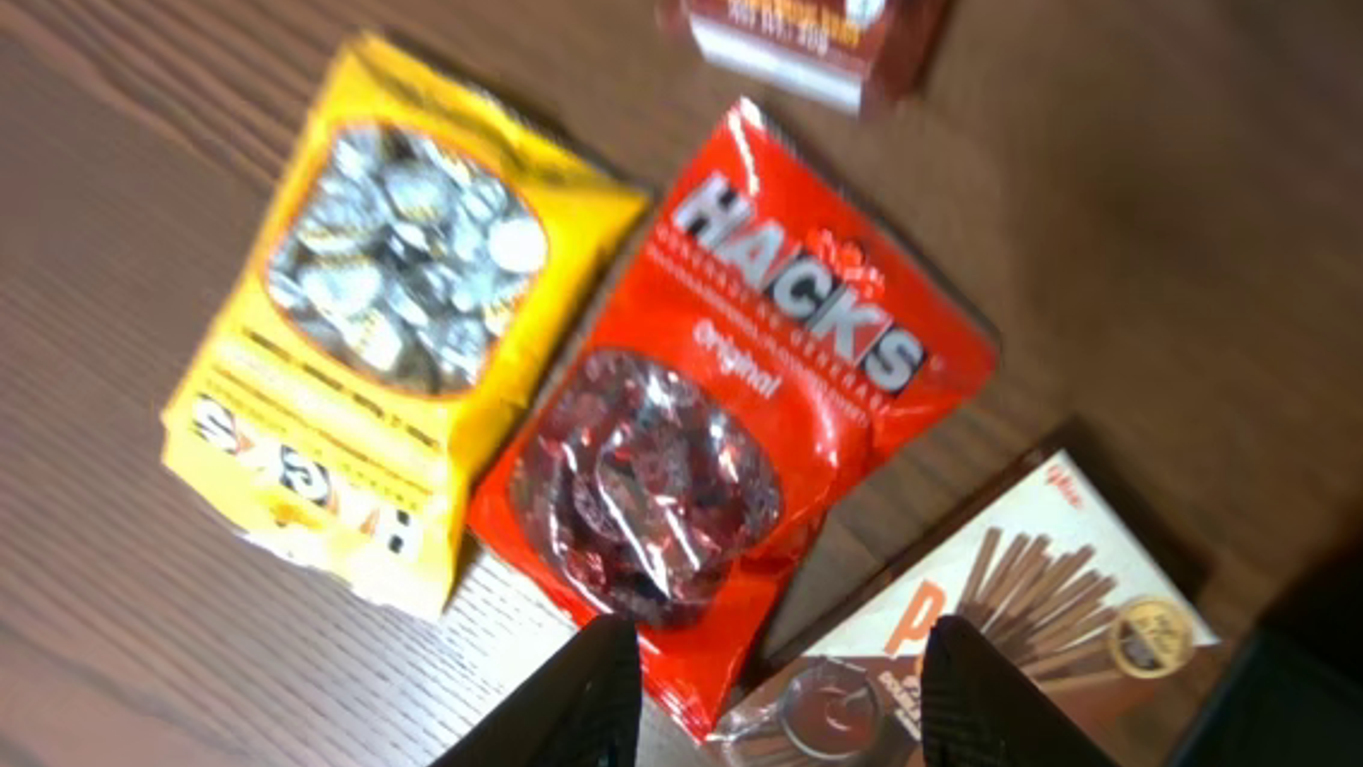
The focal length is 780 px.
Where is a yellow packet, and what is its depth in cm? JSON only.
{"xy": [445, 224], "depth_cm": 24.5}
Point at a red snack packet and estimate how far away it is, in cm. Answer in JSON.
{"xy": [787, 347], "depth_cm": 23.2}
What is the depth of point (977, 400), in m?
0.261
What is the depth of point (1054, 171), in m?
0.255
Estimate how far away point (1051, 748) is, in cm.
6.2
